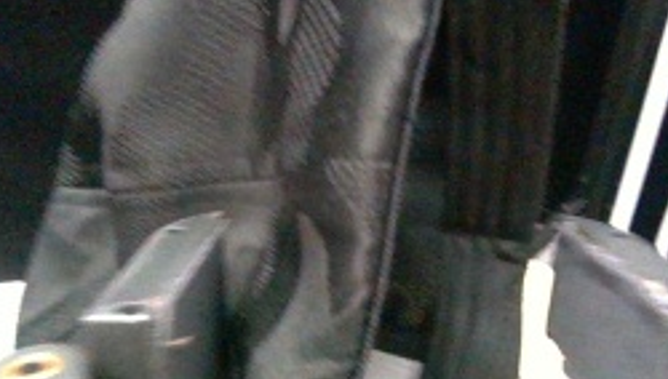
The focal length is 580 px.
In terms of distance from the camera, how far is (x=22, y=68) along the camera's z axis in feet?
3.583

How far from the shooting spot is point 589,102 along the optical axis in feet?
4.734

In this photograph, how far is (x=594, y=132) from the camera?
143.1 centimetres

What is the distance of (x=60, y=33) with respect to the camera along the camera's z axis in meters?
1.078

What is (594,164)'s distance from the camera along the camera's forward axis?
4.687 ft

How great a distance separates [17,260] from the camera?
1285 mm

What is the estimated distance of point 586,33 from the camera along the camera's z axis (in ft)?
4.418

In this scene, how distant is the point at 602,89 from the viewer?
55.58 inches
